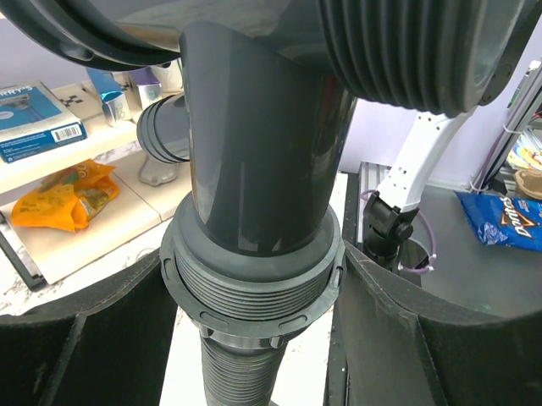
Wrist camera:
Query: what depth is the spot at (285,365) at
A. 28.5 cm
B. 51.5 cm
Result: B
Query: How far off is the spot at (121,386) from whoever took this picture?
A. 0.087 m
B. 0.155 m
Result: A
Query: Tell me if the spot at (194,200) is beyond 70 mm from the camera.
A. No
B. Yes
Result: B
